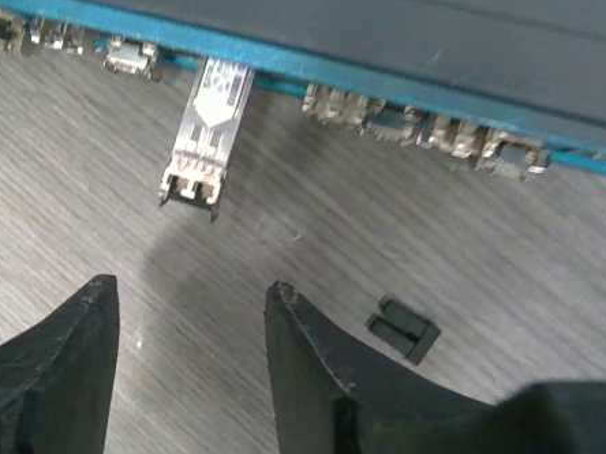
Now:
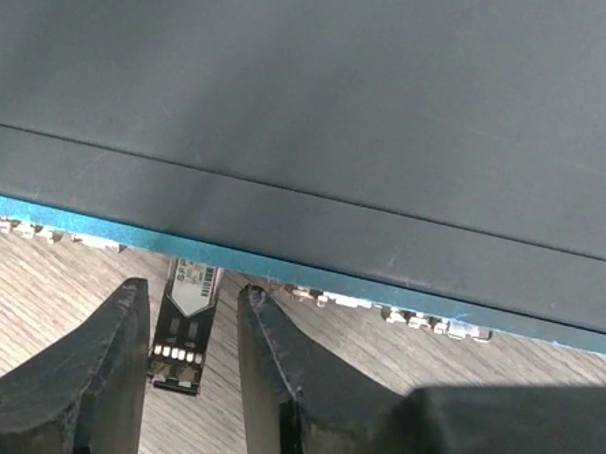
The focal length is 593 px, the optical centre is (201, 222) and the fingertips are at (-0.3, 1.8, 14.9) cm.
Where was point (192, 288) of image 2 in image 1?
[218, 97]
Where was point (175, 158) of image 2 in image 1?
out of view
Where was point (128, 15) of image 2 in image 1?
out of view
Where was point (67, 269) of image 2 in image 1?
[100, 114]
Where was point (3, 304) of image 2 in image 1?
[35, 149]
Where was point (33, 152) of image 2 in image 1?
out of view
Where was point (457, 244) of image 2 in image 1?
[513, 39]
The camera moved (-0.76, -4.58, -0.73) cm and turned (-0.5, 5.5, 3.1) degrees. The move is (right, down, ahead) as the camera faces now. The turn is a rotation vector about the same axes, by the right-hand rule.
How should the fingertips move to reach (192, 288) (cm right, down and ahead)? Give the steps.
Same point in image 1: (218, 97)
Lens distortion: small
Without the rotation = (218, 97) rotated by (0.5, -5.5, -3.1) degrees = (154, 92)
Disparity in y = 92 - 288 = -196 px
Pixels from centre = 92 - 222 = -130 px
Depth = (focal length * move down - pixels from centre * move ahead) / disparity = (593 * (-4.58) - (-130) * (-0.73)) / (-196) = (-2715.94 - 94.9) / (-196) = -2810.84 / (-196) = 14.3 cm
Right of the camera = (x - centre x) * depth / focal length = (192 - 201) * 14.3 / 593 = -0.2 cm
Down from the camera = (y - centre y) * depth / focal length = (288 - 222) * 14.3 / 593 = 1.6 cm
Offset = (right, down, depth) - fingertips = (-0.2, 1.6, 14.3) - (-0.3, 1.8, 14.9) = (0.1, -0.2, -0.6) cm
Between the fingers? yes
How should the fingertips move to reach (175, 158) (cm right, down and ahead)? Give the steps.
Same point in image 1: out of view, so can't triangulate
Estimated depth: about 13.3 cm
Right of the camera = (x - centre x) * depth / focal length = (175 - 201) * 13.3 / 593 = -0.6 cm
Down from the camera = (y - centre y) * depth / focal length = (158 - 222) * 13.3 / 593 = -1.4 cm
Offset = (right, down, depth) - fingertips = (-0.6, -1.4, 13.3) - (-0.3, 1.8, 14.9) = (-0.3, -3.2, -1.6) cm
Between the fingers? no
